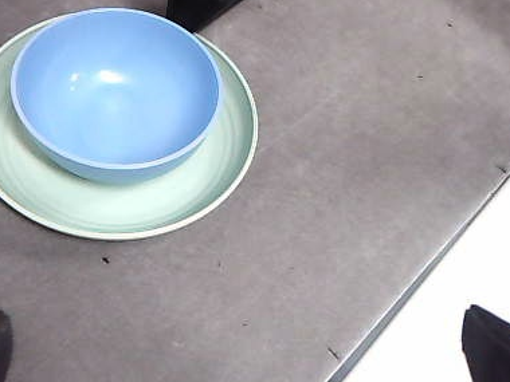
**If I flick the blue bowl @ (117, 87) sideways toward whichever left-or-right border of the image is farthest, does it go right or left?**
Right

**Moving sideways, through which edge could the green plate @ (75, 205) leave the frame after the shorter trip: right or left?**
Left

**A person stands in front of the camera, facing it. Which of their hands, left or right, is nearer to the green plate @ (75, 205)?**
Right

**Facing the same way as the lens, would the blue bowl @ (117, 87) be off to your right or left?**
Left

